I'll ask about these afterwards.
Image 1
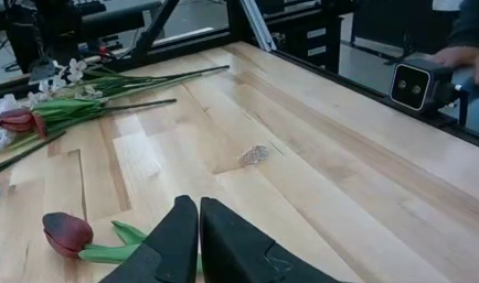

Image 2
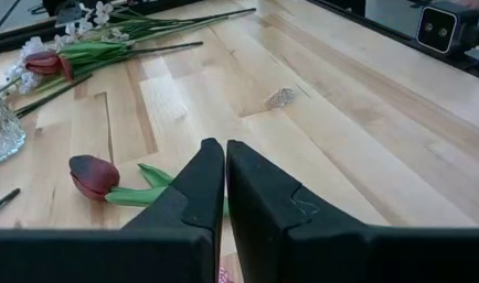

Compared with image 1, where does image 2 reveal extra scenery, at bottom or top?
bottom

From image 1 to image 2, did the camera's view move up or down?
down

